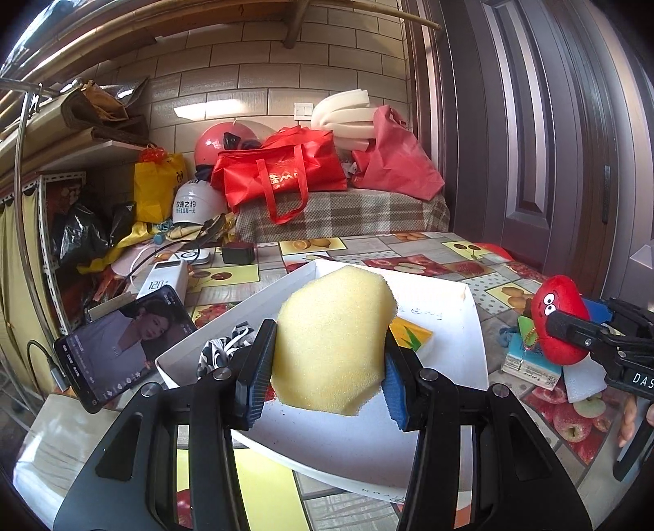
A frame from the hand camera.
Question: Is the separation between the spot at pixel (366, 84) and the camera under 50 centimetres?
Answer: No.

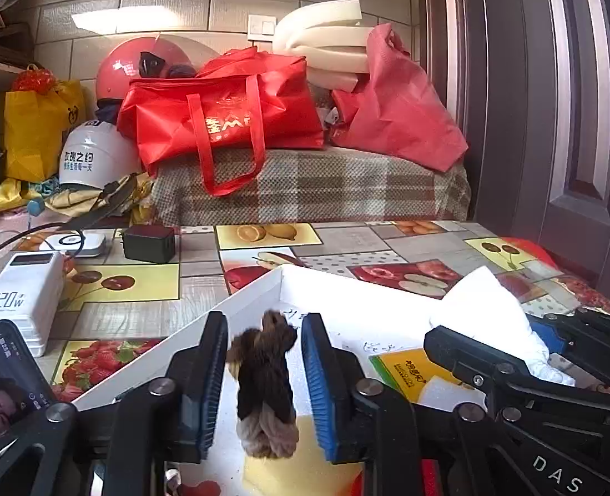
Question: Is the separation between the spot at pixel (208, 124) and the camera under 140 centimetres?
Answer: Yes.

